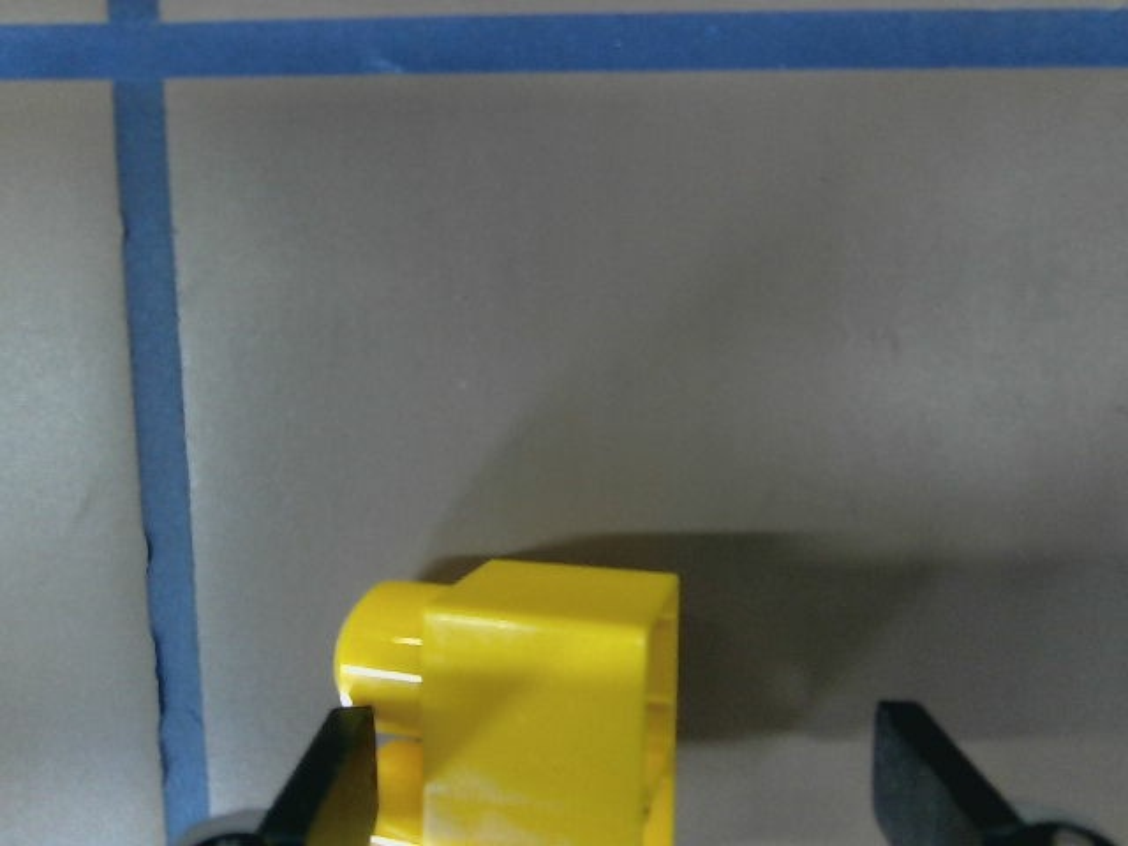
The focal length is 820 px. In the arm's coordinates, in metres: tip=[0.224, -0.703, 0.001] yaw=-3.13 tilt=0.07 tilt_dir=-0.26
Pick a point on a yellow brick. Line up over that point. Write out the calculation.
Yellow brick: pixel (529, 707)
Going straight down, the gripper lands at: (632, 719)
Error right in the picture ≈ -0.017 m
Error up in the picture ≈ 0.015 m
Picture right, in the arm's axes = (cos(yaw), sin(yaw)) = (cos(-3.13), sin(-3.13)) = (-1.000, -0.012)
Picture up, in the arm's axes = (-sin(yaw), cos(yaw)) = (0.012, -1.000)
Move = error right × picture right + error up × picture up = -0.017 × (-1.000, -0.012) + 0.015 × (0.012, -1.000) = (0.017, -0.015) m
Target = tip + move = (0.224, -0.703) + (0.017, -0.015) = (0.241, -0.718) m
Length of the move = √(0.017² + (-0.015)²) = 0.023 m
Lined up to begin with (within 0.02 m)? 0.023 ≥ 0.02, so no
